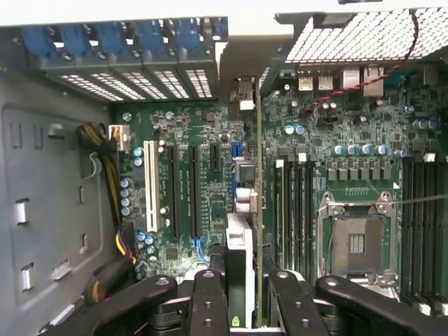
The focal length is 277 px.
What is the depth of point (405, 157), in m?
0.257
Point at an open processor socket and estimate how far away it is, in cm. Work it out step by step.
Position in the image: (357, 241)
Opposite edges: (317, 238), (396, 238)
Span in the image = 396 - 317 = 79 px
Actual span ≈ 7.6 cm
Distance from the camera = focal length · actual span / span in the image = 277 · 7.6 / 79 = 26.6 cm
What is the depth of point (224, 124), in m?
0.264
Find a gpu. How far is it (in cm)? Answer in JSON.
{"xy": [258, 211], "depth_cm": 12.6}
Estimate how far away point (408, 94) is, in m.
0.258
